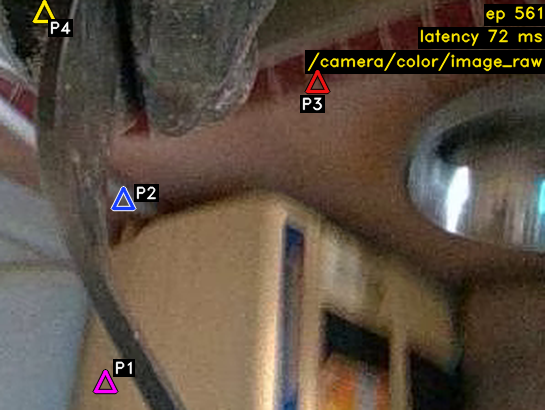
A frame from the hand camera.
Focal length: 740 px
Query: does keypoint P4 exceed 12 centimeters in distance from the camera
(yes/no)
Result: no
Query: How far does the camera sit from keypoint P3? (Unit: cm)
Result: 34.4
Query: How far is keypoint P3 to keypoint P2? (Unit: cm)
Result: 16.6
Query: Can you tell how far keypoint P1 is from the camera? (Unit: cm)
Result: 43.0
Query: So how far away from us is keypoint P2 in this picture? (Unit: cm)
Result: 45.1
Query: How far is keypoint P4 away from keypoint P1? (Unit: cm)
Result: 39.4
